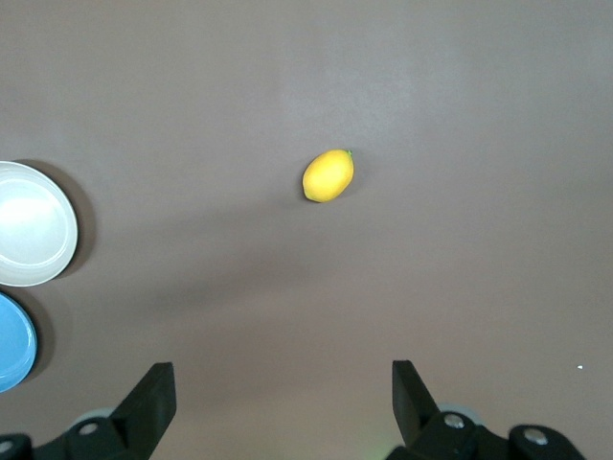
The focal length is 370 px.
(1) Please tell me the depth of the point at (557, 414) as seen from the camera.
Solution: 67.1 cm
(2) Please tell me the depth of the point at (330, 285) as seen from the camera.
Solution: 61.8 cm
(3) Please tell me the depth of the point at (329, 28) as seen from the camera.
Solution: 54.2 cm
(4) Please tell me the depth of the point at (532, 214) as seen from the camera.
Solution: 59.8 cm
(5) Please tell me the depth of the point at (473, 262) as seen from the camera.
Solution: 61.3 cm
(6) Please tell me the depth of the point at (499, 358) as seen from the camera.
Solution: 64.7 cm
